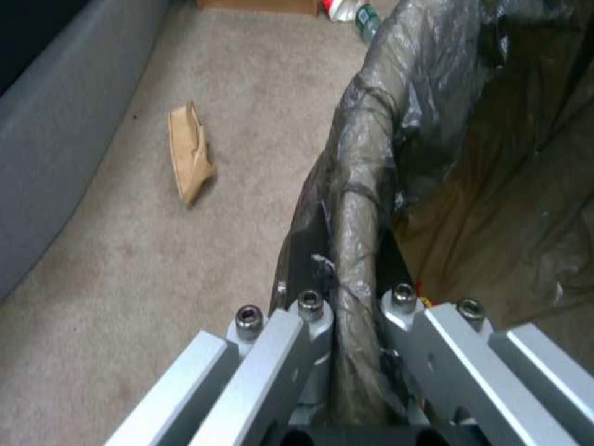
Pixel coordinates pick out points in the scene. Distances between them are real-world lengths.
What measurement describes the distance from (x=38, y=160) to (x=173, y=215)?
0.24 meters

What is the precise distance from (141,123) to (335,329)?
809mm

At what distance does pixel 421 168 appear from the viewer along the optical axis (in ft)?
0.49

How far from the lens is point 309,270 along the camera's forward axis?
112 millimetres

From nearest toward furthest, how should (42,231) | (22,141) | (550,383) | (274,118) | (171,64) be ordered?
(550,383)
(22,141)
(42,231)
(274,118)
(171,64)

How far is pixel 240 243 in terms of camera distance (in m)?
0.60

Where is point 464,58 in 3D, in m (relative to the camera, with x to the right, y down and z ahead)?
(0.078, -0.059, 0.139)

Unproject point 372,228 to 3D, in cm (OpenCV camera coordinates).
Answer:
(2.7, 0.0, 10.7)

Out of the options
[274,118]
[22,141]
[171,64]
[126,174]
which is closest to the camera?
[22,141]

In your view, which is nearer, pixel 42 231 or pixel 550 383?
pixel 550 383

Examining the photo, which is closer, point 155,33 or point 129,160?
point 129,160

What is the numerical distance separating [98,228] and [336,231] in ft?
2.15

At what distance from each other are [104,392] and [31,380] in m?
0.12

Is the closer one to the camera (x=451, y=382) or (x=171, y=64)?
(x=451, y=382)

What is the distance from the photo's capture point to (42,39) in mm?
533

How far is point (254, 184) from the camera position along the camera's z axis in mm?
665

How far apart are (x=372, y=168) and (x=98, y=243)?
644 millimetres

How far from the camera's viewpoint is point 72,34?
1.926ft

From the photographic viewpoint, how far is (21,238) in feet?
1.76

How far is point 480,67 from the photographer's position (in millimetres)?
147

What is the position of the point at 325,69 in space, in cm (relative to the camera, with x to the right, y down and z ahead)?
(8.3, -33.8, 86.1)

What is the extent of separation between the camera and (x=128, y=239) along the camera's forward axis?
1.980 feet

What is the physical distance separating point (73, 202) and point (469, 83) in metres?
0.73
